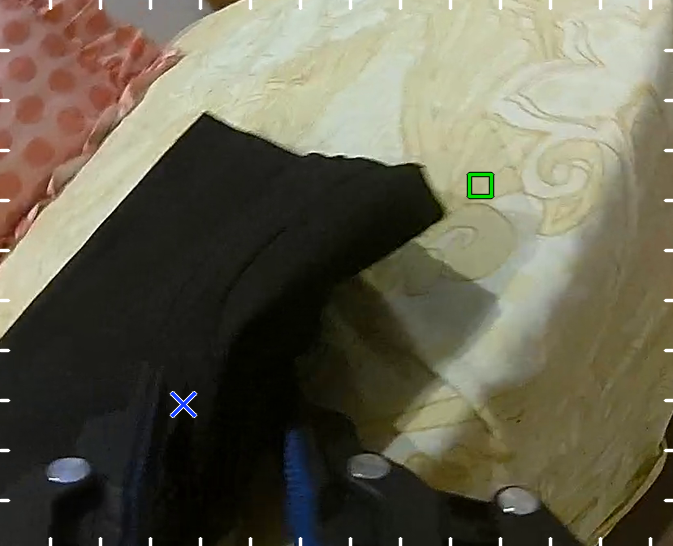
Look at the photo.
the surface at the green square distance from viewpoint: 13 cm
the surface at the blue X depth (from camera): 11 cm
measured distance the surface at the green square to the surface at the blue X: 9 cm
